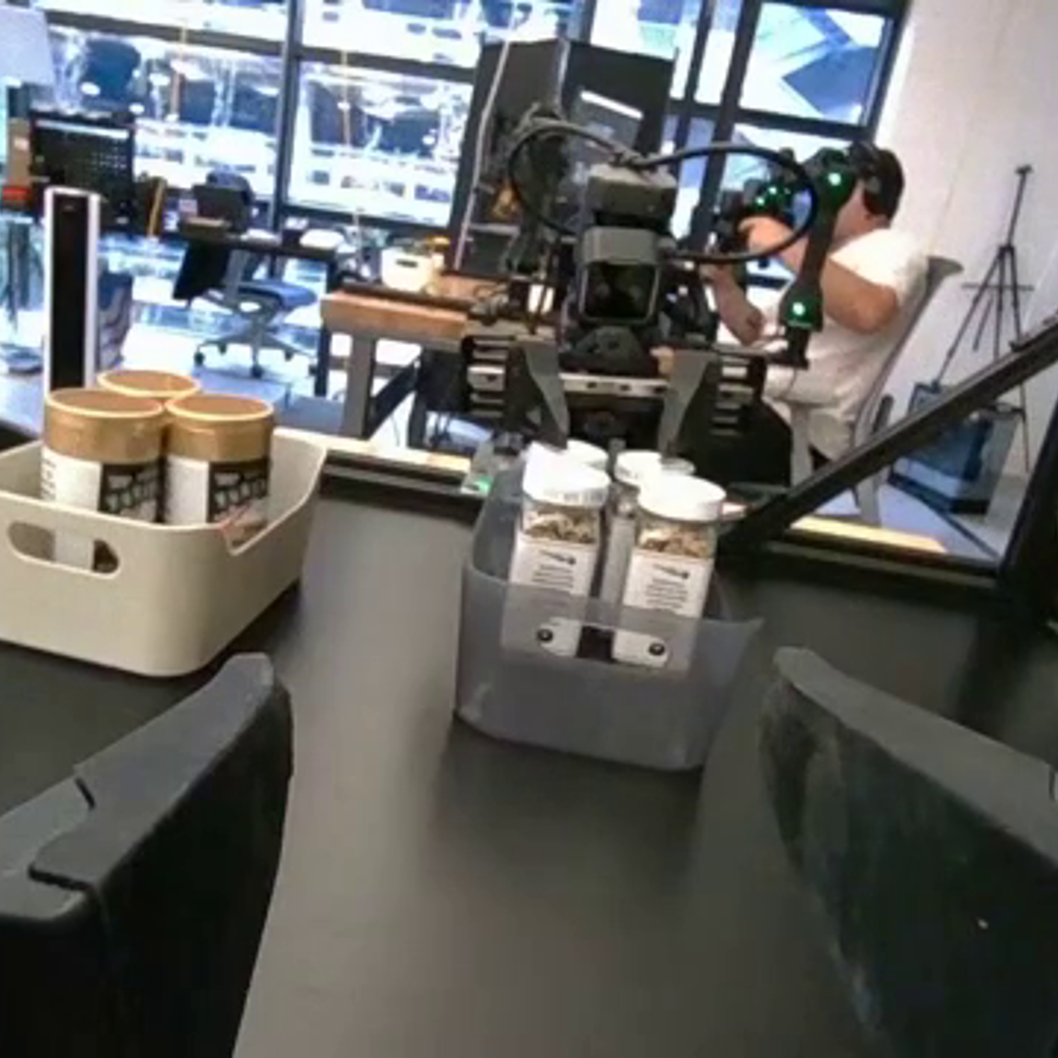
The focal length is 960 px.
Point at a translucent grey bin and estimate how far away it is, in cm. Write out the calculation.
Position in the image: (598, 677)
Endpoints: (461, 588), (727, 706)
Span in the image = sqrt((727 - 461)^2 + (706 - 588)^2) = 291 px
Real span ≈ 13.3 cm
Distance from the camera = focal length * real span / span in the image = 960 * 13.3 / 291 = 43.9 cm
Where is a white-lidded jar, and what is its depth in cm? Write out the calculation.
Position in the image: (677, 518)
Endpoints: (635, 537), (713, 550)
Span in the image = sqrt((713 - 635)^2 + (550 - 537)^2) = 79 px
Real span ≈ 3.8 cm
Distance from the camera = focal length * real span / span in the image = 960 * 3.8 / 79 = 46.2 cm
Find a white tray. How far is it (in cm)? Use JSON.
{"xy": [148, 618], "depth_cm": 45.3}
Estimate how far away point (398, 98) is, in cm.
366.6
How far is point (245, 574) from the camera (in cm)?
49.6
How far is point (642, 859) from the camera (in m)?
0.375
